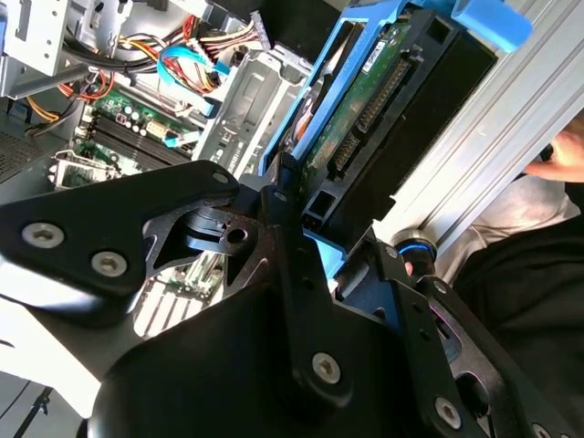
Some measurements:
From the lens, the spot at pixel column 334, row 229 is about 128 millimetres away.
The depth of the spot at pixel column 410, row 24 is 106 millimetres.
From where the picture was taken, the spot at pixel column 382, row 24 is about 120 millimetres away.
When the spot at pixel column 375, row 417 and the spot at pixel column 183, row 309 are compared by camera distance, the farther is the spot at pixel column 183, row 309.
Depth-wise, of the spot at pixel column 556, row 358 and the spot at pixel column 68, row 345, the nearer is the spot at pixel column 68, row 345.
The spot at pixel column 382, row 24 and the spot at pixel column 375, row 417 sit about 116 millimetres from each other.
